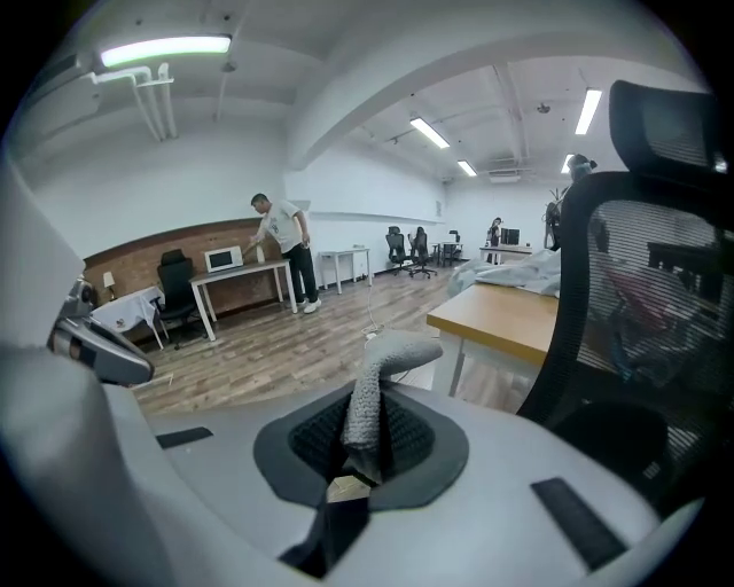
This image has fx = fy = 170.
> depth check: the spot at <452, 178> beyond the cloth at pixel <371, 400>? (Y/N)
Y.
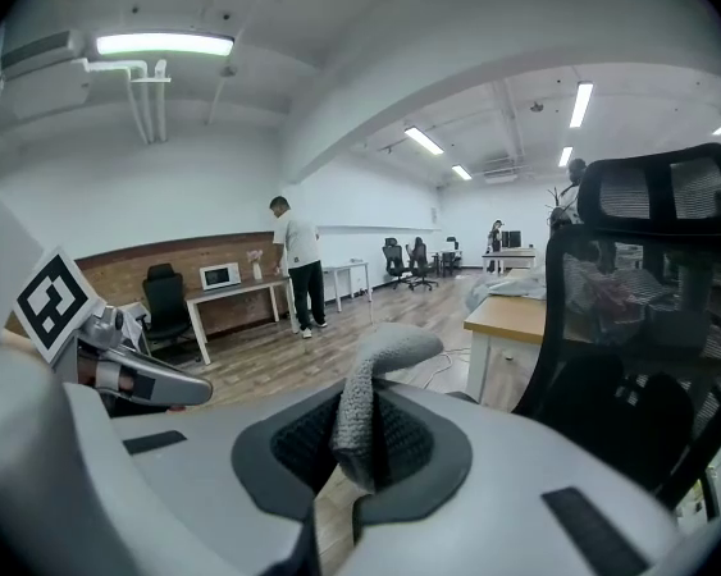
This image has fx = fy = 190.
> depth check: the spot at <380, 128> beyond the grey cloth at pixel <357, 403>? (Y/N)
Y.
